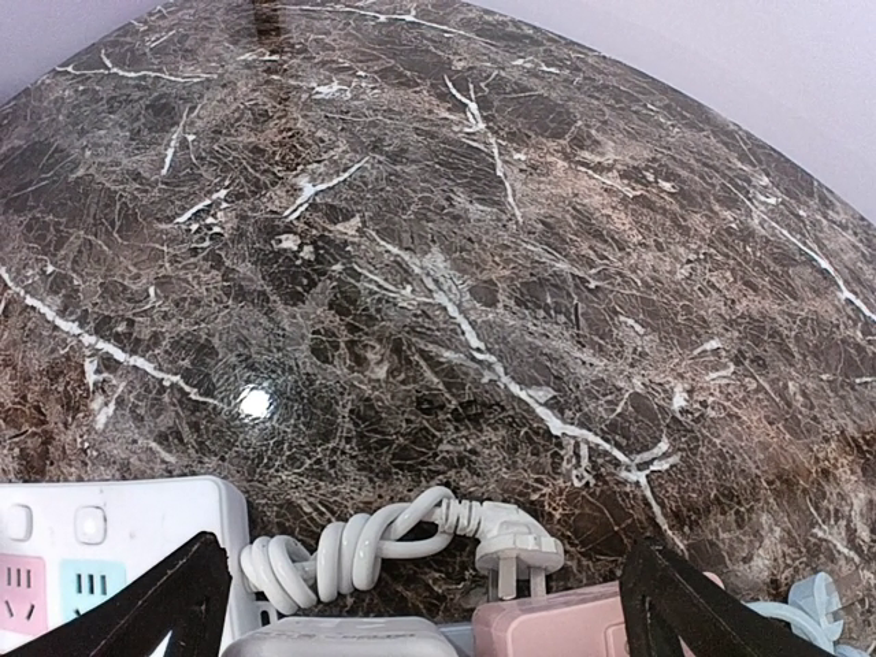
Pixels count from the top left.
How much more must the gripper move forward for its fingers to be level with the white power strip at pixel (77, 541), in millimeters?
Looks like 24 millimeters.

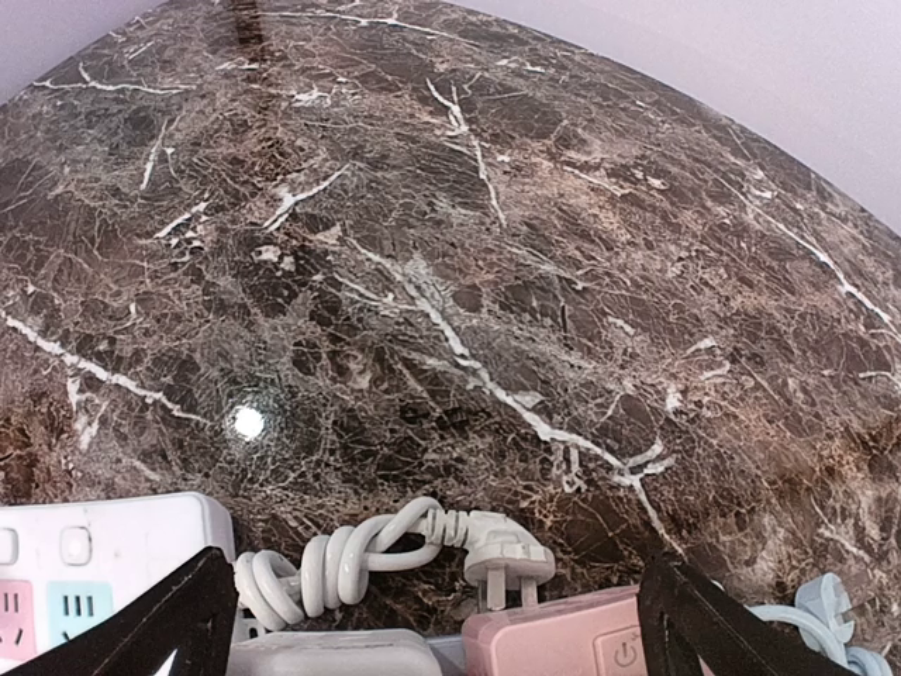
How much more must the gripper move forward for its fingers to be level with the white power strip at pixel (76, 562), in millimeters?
Looks like 22 millimeters.

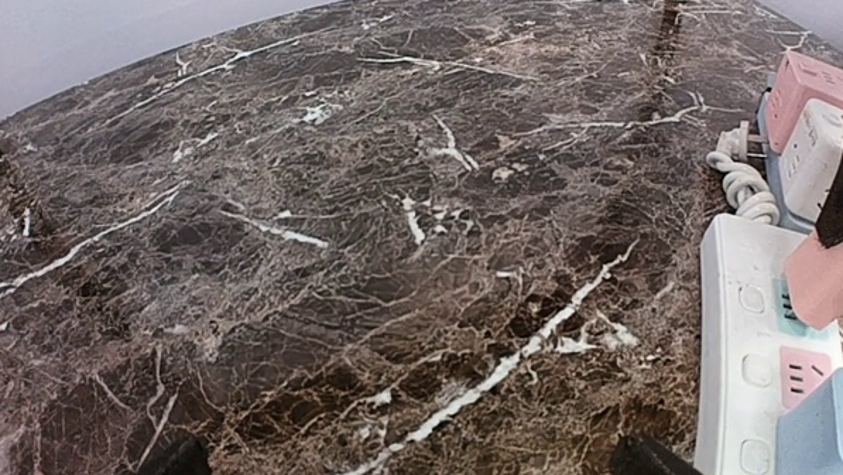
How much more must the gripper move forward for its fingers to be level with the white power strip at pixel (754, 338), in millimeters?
Looks like 81 millimeters.

